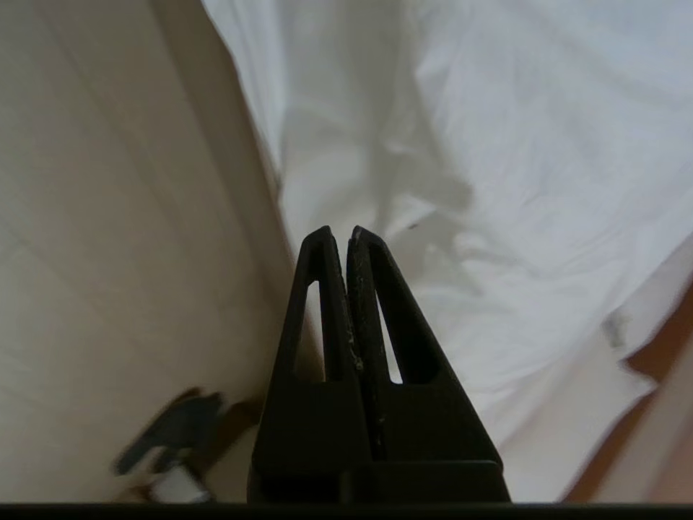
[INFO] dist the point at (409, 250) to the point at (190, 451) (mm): 1193
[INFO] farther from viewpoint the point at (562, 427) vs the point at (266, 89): point at (562, 427)
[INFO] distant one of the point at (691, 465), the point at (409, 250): point at (691, 465)
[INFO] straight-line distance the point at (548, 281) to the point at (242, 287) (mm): 901
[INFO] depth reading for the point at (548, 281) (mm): 357
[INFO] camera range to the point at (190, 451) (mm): 1312
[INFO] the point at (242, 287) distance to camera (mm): 1156
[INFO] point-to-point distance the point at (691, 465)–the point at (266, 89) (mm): 1963
